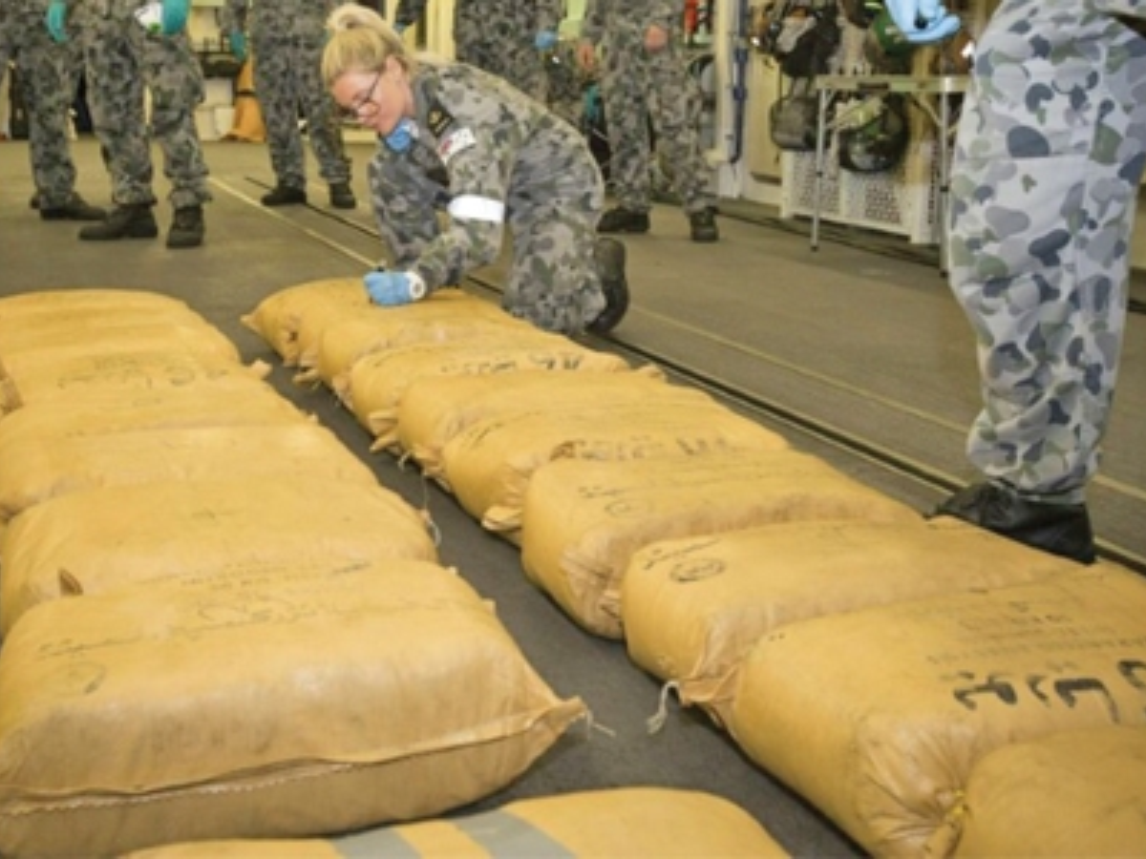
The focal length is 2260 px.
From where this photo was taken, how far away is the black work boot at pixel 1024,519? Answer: 3.65 m
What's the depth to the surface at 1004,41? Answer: 3.54 m
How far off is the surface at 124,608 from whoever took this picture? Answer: 3.15 m
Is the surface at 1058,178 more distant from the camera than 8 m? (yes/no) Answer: no
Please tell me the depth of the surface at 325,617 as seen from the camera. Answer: 3.14 m
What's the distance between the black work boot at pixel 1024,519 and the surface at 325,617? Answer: 1.18 m
